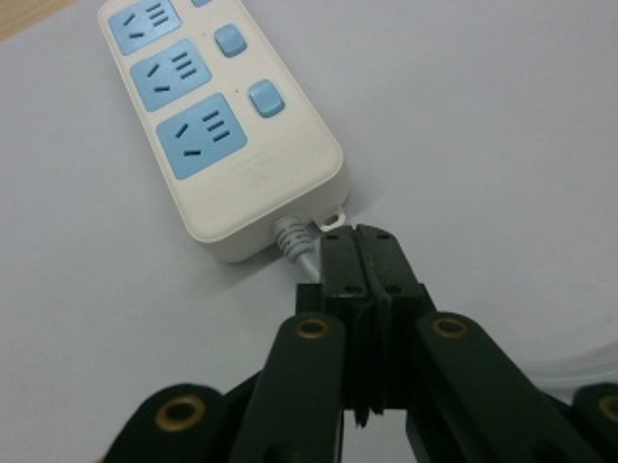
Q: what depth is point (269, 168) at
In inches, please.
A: 6.7 inches.
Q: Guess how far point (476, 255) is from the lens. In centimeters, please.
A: 17.1 centimeters.
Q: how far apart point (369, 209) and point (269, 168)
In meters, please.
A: 0.049 meters.
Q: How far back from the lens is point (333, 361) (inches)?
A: 2.5 inches.
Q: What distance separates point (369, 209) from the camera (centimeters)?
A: 18.8 centimeters.
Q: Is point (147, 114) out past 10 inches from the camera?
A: Nope.
